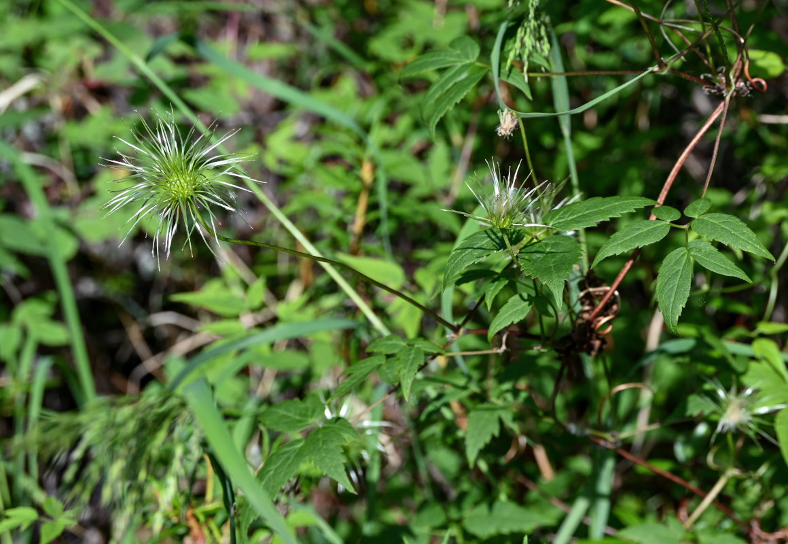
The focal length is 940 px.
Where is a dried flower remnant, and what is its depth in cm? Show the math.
Location: (176, 179)
Endpoints: (104, 205), (261, 181)
Apparent size = sqrt((261 - 104)**2 + (205 - 181)**2) = 159 px
Real size ~ 5.4 cm
Distance from the camera = focal length * real size / apparent size = 940 * 5.4 / 159 = 31.9 cm
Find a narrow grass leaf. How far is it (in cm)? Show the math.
Location: (259, 340)
Endpoints: (169, 382), (357, 322)
Apparent size = sqrt((357 - 169)**2 + (382 - 322)**2) = 197 px
Real size ~ 8.2 cm
Distance from the camera = focal length * real size / apparent size = 940 * 8.2 / 197 = 39.1 cm
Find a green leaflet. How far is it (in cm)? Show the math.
Location: (594, 211)
Endpoints: (545, 222), (655, 200)
Apparent size = sqrt((655 - 545)**2 + (222 - 200)**2) = 112 px
Real size ~ 3.8 cm
Distance from the camera = focal length * real size / apparent size = 940 * 3.8 / 112 = 31.9 cm
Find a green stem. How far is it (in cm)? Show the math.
Location: (335, 263)
Endpoints: (195, 213), (458, 327)
Apparent size = sqrt((458 - 195)**2 + (327 - 213)**2) = 287 px
Real size ~ 10.4 cm
Distance from the camera = focal length * real size / apparent size = 940 * 10.4 / 287 = 34.1 cm
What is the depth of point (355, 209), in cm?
51.5
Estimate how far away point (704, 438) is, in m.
0.426
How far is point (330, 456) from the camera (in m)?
0.325
